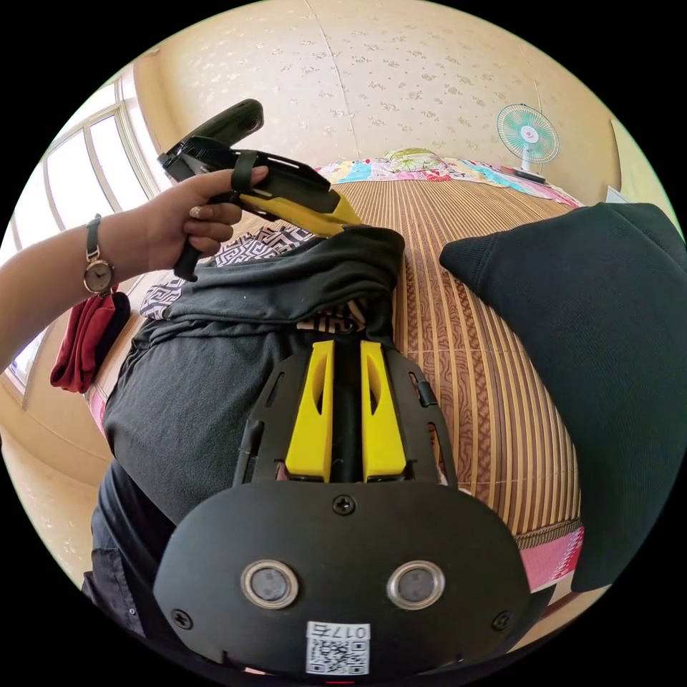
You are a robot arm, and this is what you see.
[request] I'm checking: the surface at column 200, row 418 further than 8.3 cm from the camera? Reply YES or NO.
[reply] YES
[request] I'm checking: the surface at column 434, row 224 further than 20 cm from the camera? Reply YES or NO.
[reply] YES
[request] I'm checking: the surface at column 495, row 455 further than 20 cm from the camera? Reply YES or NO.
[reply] NO
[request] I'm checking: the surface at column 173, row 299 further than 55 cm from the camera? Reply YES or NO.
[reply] NO
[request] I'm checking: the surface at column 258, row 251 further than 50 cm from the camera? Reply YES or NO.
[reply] NO
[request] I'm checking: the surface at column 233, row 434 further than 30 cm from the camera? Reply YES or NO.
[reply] NO
